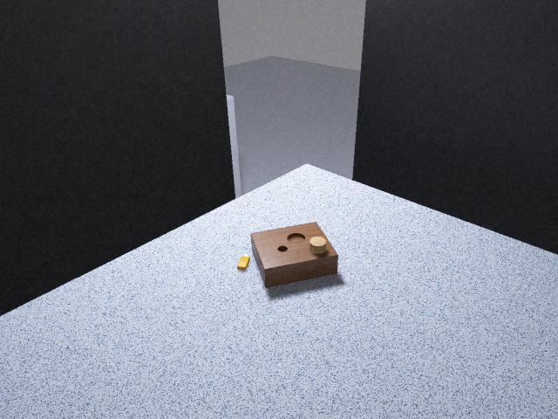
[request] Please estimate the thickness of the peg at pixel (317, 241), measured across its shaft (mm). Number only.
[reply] 25
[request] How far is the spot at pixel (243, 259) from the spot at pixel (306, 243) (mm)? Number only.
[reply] 103
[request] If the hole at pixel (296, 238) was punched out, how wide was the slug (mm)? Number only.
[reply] 29
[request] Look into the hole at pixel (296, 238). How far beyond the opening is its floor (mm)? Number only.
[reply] 7
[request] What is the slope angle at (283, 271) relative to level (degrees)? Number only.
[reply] 90
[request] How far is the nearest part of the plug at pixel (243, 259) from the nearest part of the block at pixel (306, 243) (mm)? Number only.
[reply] 8
